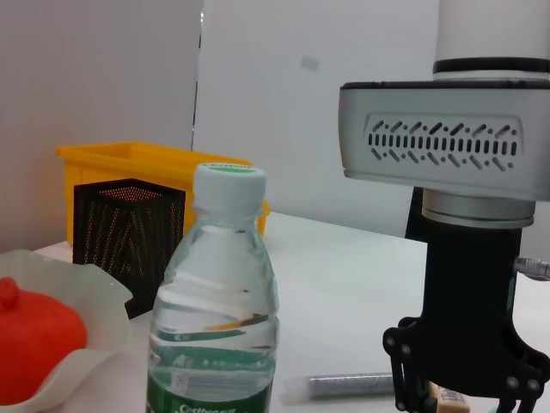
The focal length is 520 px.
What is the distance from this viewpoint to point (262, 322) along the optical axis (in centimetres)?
22.6

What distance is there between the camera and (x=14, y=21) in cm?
57.5

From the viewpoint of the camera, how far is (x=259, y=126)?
92.0 cm

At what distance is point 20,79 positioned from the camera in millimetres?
595

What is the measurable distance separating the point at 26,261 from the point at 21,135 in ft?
0.768

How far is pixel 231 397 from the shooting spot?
222mm

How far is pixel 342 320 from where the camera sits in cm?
51.3

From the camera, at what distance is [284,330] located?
477 millimetres

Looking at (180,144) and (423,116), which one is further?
(180,144)

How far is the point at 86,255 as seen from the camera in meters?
0.473

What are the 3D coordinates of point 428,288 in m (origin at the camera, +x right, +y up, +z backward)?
(0.077, -0.039, -0.253)

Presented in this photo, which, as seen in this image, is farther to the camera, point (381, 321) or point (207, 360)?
point (381, 321)

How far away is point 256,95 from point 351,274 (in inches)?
15.86

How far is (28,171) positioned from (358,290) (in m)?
0.412

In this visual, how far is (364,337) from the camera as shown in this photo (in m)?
0.482

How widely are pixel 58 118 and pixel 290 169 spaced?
0.404m

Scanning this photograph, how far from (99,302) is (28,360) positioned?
0.258 feet

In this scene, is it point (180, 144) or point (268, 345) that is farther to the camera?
point (180, 144)

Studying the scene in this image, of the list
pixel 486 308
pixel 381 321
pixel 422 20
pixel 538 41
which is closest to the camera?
pixel 538 41

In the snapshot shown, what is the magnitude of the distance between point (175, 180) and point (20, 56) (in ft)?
0.761

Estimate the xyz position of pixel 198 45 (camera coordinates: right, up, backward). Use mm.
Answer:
(-121, 284, -912)

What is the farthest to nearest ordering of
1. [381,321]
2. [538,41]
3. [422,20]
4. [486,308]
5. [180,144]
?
[180,144], [422,20], [381,321], [486,308], [538,41]

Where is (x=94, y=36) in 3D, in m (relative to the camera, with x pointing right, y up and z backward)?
(-0.226, 0.223, -0.685)
